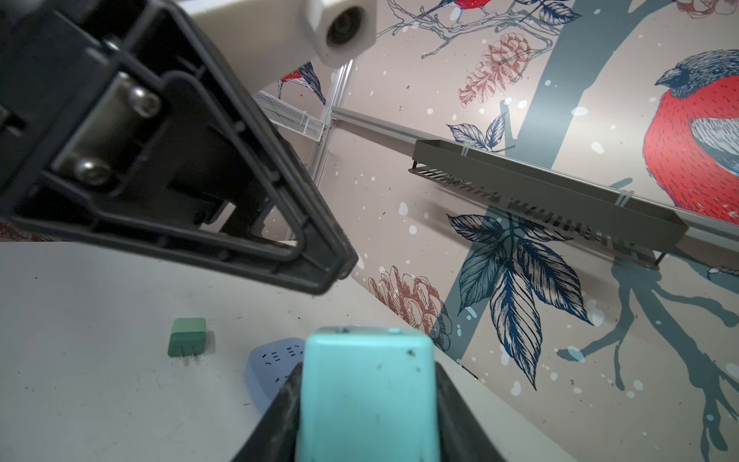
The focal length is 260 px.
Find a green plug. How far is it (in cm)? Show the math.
Pixel: (188, 328)
Edges: (187, 318), (187, 355)
Apparent size = 355 - 318 = 37 px
Actual size ≈ 4.9 cm
Depth = focal length × actual size / apparent size = 260 × 4.9 / 37 = 34.4 cm
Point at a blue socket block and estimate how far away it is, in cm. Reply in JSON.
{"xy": [273, 358], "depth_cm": 36.6}
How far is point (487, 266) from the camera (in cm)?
59.1
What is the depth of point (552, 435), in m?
0.502
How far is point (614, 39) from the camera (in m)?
0.482
